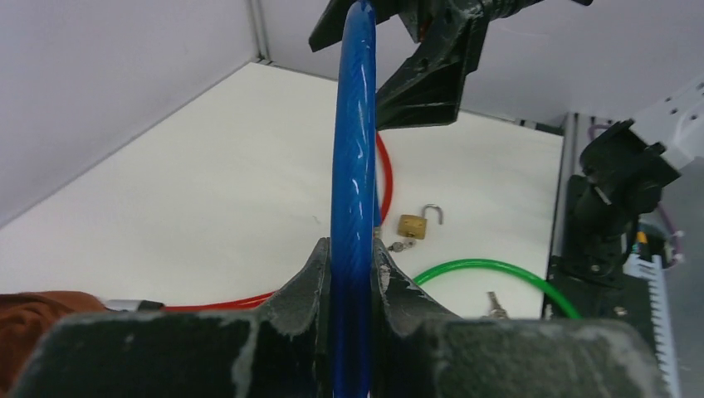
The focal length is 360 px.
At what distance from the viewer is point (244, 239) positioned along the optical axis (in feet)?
1.598

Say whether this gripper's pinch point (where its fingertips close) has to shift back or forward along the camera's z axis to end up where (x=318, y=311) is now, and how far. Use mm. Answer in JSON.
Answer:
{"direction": "back", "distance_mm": 72}

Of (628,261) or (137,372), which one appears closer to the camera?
(137,372)

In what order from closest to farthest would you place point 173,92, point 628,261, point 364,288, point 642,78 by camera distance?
1. point 364,288
2. point 628,261
3. point 642,78
4. point 173,92

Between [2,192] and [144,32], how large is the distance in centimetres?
33.7

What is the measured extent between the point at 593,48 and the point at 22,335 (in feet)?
2.936

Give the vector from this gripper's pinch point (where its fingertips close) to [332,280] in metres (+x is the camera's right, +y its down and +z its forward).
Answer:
(-0.005, 0.005, -0.045)

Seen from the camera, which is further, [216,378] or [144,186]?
[144,186]

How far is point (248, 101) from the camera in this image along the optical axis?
2.409 feet

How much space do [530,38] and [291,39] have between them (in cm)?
52.9

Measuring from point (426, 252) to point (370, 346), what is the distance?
38.2 centimetres

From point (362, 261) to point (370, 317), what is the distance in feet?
0.052

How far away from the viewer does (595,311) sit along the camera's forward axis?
41.3cm

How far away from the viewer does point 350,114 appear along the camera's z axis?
0.111 meters

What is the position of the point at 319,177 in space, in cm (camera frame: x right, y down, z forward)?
(-6.1, -3.6, 57.3)

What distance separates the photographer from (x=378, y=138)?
630 mm

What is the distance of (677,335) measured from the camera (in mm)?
393

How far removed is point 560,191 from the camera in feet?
1.809

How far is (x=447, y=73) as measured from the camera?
226 mm

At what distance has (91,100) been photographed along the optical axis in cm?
58.7

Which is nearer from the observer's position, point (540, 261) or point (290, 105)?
point (540, 261)

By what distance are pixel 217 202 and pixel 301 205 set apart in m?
0.128

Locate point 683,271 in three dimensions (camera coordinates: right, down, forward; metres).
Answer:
(0.413, 0.090, 0.450)

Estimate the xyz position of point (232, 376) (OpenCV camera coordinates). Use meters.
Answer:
(-0.012, 0.016, 0.033)

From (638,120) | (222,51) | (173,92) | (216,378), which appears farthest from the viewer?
(222,51)

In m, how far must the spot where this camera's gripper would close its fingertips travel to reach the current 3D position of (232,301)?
0.327

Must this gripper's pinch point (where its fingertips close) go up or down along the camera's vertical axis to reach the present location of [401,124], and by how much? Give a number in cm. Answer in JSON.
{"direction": "up", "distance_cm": 7.5}
